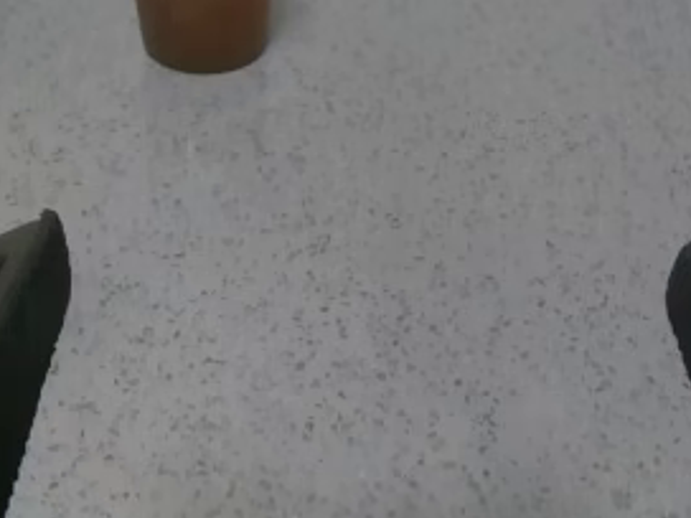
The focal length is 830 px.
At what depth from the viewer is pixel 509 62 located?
18.86 inches

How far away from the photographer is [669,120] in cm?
44.8

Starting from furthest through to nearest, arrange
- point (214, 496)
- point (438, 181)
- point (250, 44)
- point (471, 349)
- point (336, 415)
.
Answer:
point (250, 44), point (438, 181), point (471, 349), point (336, 415), point (214, 496)

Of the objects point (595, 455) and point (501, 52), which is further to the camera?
point (501, 52)

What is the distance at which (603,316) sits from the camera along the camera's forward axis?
1.128 feet

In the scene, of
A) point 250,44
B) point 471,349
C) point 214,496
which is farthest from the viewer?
point 250,44

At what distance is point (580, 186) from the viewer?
0.403m

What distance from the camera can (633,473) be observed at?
29.0cm

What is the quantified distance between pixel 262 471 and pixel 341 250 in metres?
0.114

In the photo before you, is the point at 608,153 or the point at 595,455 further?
the point at 608,153

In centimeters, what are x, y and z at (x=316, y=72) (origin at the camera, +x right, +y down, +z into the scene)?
(-1.7, -10.2, 45.9)

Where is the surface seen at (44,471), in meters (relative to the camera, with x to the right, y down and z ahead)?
(-0.103, 0.072, 0.272)

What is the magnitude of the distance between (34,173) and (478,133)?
0.220 m

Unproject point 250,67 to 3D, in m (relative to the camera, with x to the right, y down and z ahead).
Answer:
(-0.053, -0.105, 0.457)

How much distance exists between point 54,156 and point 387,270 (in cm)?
17.1

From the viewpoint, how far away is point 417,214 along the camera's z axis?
1.246ft

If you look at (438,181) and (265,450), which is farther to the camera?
(438,181)

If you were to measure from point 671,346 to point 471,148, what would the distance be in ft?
0.461

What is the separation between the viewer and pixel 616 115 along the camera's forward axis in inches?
17.65

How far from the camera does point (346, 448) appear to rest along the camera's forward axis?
0.289 metres

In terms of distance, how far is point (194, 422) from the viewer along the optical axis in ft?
0.955

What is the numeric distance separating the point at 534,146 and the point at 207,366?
0.692 feet

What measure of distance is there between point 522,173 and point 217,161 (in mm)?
147
